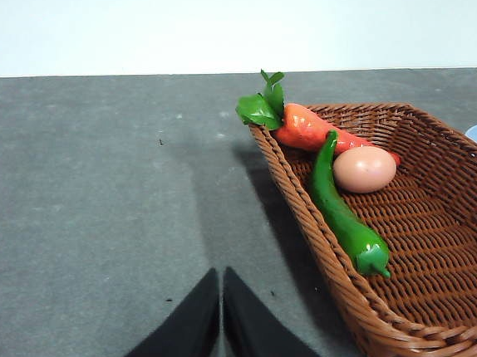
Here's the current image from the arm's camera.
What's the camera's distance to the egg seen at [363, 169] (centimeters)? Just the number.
34.3

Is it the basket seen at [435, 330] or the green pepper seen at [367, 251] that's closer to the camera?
basket

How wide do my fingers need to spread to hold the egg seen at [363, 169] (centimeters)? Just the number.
5.7

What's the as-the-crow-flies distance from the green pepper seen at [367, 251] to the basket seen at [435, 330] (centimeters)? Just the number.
8.0

